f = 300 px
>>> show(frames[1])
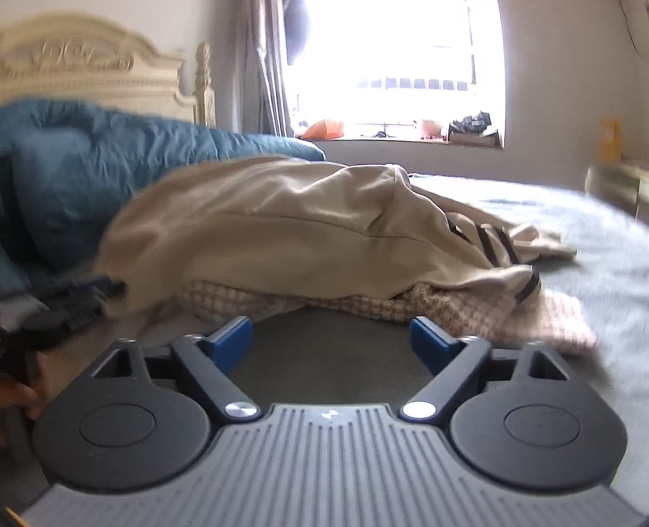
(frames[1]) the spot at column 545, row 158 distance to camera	148.5 cm.
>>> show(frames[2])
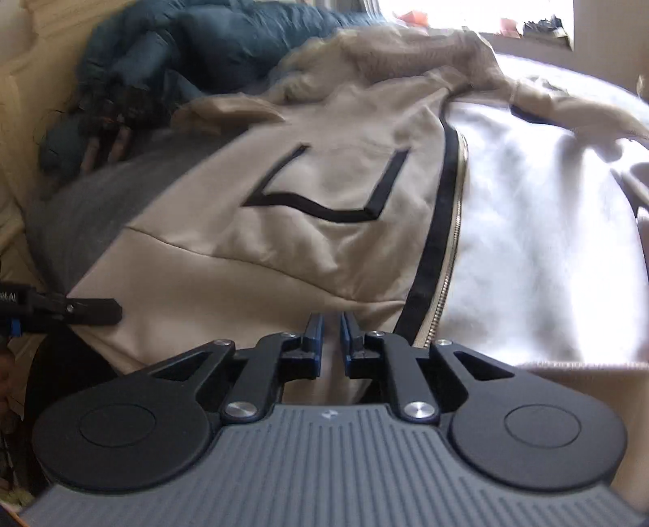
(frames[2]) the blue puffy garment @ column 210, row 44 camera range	61.8 cm.
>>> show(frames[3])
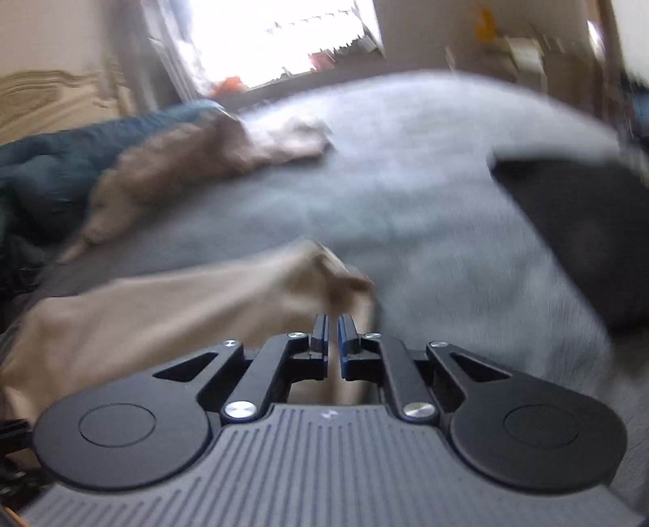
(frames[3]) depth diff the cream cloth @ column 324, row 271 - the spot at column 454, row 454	18.4 cm.
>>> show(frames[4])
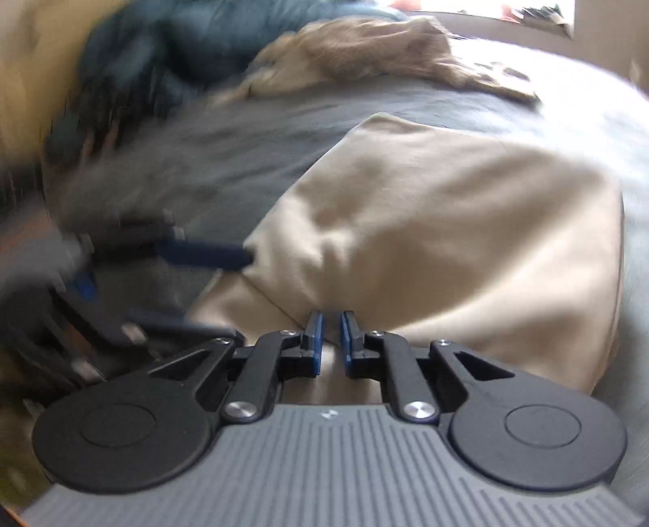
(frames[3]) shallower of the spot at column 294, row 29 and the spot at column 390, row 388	The spot at column 390, row 388.
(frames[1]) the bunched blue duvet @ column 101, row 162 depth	50.8 cm.
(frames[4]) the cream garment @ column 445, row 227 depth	17.4 cm.
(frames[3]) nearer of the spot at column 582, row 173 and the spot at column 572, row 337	The spot at column 572, row 337.
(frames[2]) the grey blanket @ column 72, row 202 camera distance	39.0 cm.
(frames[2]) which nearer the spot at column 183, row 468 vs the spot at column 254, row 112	The spot at column 183, row 468.
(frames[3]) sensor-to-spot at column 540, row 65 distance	107.3 cm.
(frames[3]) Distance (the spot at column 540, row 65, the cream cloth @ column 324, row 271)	172.7 cm.
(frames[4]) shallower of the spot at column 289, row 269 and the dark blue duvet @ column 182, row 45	The spot at column 289, row 269.
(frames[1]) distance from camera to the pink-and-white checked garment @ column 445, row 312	29.2 cm.
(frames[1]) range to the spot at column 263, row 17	149.7 cm.
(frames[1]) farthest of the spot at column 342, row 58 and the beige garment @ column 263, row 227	The spot at column 342, row 58.
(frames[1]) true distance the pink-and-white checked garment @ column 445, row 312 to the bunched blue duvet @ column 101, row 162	71.4 cm.
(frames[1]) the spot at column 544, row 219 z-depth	66.8 cm.
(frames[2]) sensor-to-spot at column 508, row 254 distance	18.7 cm.
